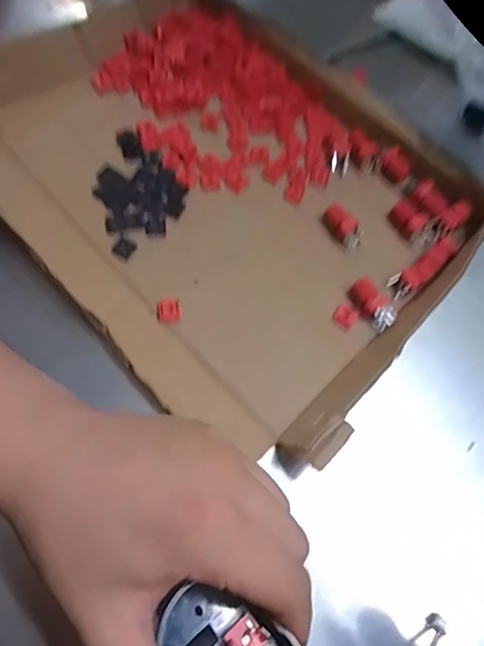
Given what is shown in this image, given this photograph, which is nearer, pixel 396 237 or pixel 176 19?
pixel 396 237

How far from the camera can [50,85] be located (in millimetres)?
325

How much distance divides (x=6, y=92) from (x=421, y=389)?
382 millimetres

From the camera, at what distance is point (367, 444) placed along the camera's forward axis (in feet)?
1.175

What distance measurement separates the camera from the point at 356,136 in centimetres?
33.2

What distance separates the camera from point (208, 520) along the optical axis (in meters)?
0.160

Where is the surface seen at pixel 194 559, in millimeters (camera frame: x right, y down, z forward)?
(-17, 84, 159)

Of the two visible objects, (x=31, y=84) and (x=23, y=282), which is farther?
(x=23, y=282)

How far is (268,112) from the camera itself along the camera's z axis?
34.5 cm

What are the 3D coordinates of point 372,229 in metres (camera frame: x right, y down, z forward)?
(0.094, -0.068, 0.323)

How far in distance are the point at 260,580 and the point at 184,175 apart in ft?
0.848

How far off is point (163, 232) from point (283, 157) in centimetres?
11.3

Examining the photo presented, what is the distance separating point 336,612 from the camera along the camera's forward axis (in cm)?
34.4

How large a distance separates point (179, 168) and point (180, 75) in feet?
0.287

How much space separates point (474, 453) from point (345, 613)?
15.4 centimetres

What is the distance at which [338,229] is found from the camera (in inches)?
11.92

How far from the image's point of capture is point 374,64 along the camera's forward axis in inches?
16.37

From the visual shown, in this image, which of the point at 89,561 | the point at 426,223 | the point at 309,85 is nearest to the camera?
the point at 89,561

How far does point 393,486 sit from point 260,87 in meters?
0.331

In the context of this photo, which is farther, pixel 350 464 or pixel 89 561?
pixel 350 464

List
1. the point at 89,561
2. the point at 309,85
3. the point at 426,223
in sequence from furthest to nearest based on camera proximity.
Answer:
the point at 309,85
the point at 426,223
the point at 89,561

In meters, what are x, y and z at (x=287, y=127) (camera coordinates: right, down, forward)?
(0.035, -0.154, 0.344)

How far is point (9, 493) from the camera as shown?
0.166 metres
